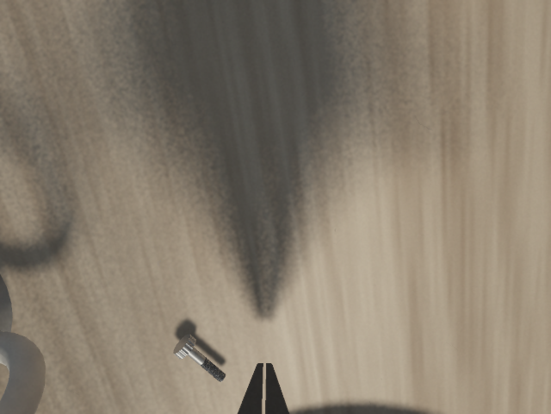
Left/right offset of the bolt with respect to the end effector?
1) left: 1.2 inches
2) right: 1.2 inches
1
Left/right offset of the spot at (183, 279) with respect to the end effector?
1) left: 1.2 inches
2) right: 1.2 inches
1
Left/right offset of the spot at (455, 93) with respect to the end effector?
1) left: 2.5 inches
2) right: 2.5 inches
2
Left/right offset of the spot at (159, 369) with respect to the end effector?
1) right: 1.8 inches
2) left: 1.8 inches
2
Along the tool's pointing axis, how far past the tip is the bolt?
0.3 inches.
